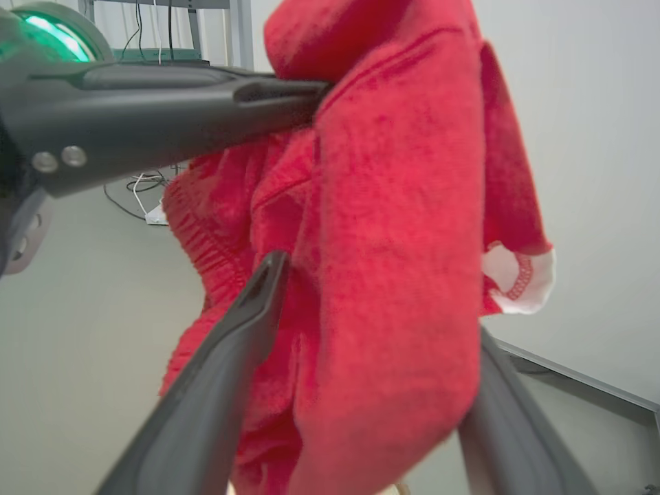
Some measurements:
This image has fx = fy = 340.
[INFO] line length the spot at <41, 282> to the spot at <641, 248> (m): 1.325
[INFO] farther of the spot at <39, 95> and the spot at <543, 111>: spot at <543, 111>
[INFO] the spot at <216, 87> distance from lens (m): 0.079
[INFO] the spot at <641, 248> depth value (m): 0.465
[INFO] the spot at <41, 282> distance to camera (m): 0.920
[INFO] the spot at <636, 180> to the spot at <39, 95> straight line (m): 0.622
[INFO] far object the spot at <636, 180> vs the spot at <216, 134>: spot at <636, 180>
